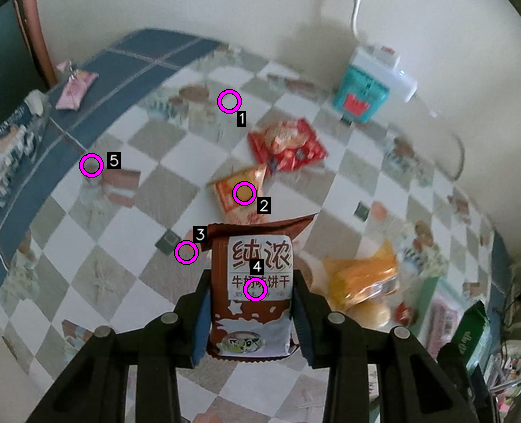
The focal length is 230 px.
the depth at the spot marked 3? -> 22.2 centimetres
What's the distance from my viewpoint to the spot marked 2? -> 21.9 centimetres
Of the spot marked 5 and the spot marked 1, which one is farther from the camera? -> the spot marked 1
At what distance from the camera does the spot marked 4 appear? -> 9.6 centimetres
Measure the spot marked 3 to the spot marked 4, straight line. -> 14.7 centimetres
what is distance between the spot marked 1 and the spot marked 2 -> 18.6 centimetres
